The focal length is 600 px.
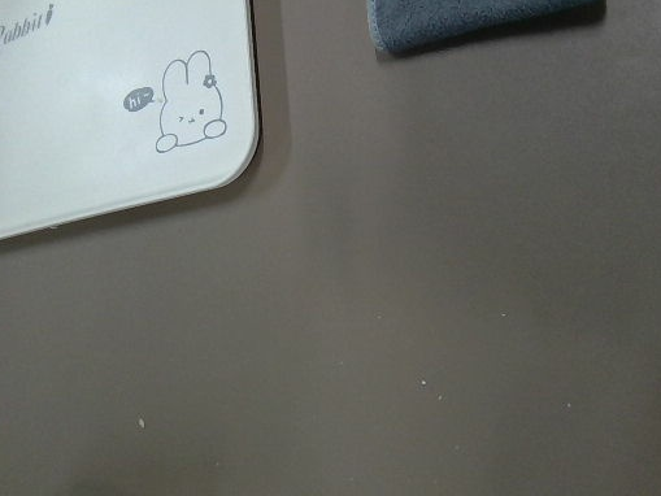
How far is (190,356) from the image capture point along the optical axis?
0.390 m

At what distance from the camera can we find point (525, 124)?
29.6 centimetres

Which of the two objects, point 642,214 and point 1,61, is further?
point 1,61

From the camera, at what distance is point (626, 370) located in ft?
0.873

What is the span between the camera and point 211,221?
390 mm

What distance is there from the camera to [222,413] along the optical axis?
374 mm

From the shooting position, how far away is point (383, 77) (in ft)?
1.105

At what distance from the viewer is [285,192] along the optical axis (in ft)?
1.193

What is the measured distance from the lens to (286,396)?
0.353m

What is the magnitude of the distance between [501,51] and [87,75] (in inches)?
12.27

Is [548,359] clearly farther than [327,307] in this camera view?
No

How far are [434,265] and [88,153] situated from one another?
0.914 feet

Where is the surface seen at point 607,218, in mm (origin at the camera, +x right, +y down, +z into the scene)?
(130, -14, 274)

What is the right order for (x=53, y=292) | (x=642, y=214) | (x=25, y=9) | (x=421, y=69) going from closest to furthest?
(x=642, y=214), (x=421, y=69), (x=53, y=292), (x=25, y=9)

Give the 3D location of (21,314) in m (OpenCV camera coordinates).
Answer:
(-0.235, 0.051, 0.474)

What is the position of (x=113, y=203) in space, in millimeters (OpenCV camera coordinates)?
(-152, -32, 430)

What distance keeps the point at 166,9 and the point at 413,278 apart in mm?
263

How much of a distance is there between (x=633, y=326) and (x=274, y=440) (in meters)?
0.205

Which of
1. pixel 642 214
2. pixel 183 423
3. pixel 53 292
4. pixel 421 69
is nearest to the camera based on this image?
pixel 642 214

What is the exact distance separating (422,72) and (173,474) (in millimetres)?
289

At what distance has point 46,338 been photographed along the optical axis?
18.04 inches

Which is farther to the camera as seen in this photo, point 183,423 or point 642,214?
point 183,423

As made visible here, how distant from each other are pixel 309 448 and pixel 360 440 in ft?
0.107
